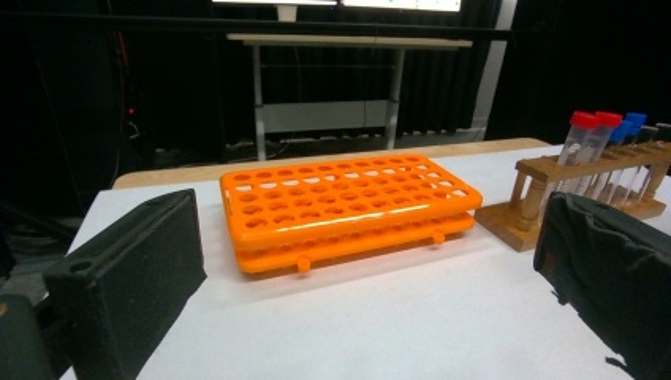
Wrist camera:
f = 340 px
<question>Give the range difference of the spot at (200, 100) relative to the spot at (86, 108). Answer in a sentence.</question>
<answer>Depth-wise, the spot at (200, 100) exceeds the spot at (86, 108) by 46 cm.</answer>
<question>Looking at this photo, is the spot at (358, 110) farther from the camera than the spot at (500, 98)?</question>
<answer>Yes</answer>
<question>Tell me the distance between the camera and the spot at (568, 97). Answer in a sentence.</question>
<answer>The distance between the camera and the spot at (568, 97) comes out to 126 cm.</answer>
